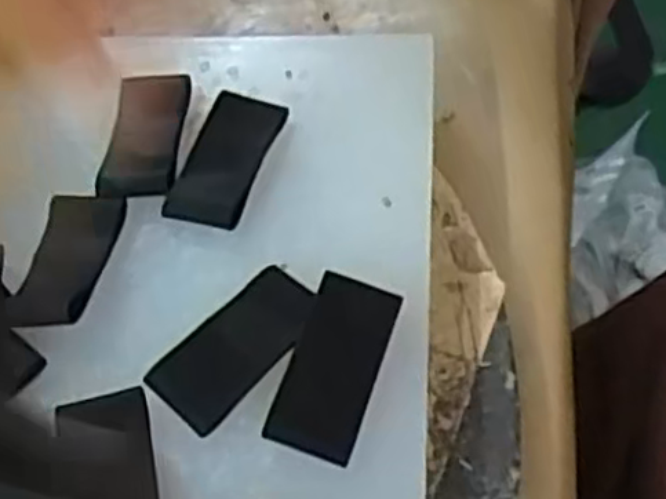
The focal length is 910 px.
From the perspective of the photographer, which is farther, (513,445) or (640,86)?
(640,86)

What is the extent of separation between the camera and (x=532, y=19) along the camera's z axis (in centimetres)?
43.0

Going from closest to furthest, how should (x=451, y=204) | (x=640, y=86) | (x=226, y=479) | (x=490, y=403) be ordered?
(x=226, y=479), (x=490, y=403), (x=451, y=204), (x=640, y=86)

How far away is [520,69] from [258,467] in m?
0.223

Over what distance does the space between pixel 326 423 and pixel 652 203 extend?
961 mm

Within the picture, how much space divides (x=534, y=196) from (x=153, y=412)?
0.178 meters

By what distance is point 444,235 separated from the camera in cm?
35.0

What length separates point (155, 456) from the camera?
286 mm

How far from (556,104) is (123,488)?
0.246 metres

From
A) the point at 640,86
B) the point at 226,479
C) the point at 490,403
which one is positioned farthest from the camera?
the point at 640,86

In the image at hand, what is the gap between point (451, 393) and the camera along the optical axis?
1.031ft

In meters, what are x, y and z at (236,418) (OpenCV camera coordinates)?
(-0.031, 0.054, 0.293)

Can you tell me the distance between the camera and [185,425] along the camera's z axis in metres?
0.289

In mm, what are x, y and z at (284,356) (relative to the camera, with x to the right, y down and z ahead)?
(-16, 35, 301)

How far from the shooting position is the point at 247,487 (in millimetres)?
276

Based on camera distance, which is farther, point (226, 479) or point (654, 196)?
point (654, 196)

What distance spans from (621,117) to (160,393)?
1.142 m

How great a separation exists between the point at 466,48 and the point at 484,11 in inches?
1.23

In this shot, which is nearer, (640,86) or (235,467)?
(235,467)

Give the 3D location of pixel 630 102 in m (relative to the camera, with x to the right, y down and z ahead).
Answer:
(0.431, -0.213, 1.315)

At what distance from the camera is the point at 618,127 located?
1.298m

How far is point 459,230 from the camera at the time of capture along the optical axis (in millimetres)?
351

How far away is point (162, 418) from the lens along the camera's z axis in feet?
0.956
